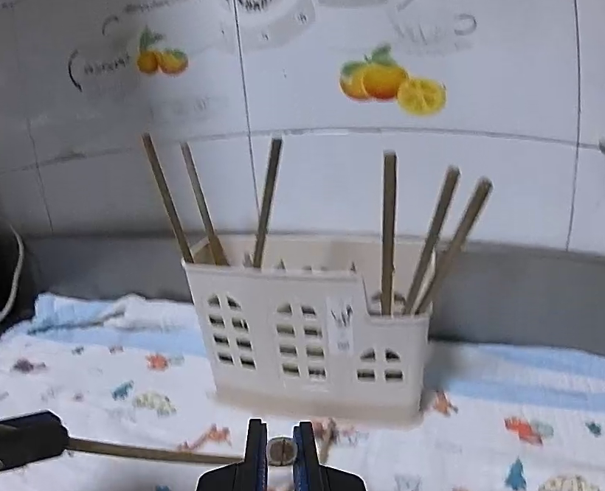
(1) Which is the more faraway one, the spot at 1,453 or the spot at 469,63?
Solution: spot at 469,63
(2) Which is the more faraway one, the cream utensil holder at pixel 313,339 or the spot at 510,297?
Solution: spot at 510,297
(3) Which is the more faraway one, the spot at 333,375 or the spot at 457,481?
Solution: spot at 333,375
